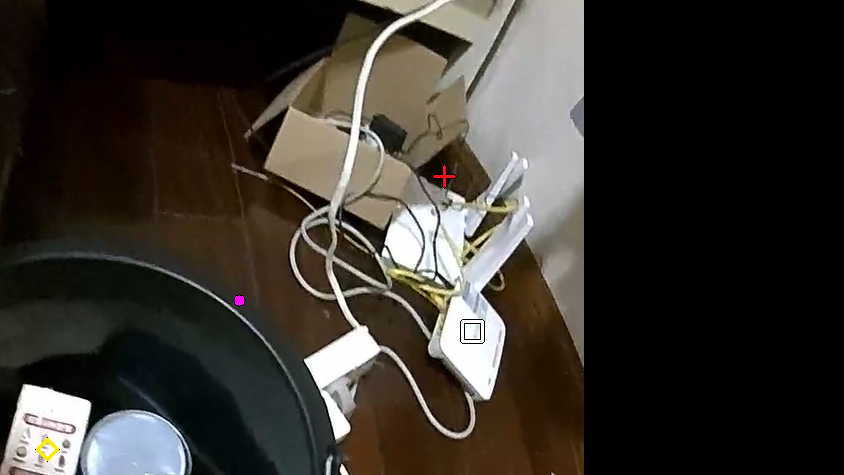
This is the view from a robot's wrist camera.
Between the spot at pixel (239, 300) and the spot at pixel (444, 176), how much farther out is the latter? 26.0 inches.
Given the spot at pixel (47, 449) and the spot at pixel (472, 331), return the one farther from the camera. The spot at pixel (472, 331).
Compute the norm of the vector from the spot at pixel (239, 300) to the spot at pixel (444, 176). 29.5 inches.
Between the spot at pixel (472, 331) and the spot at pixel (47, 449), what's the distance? 21.0 inches.
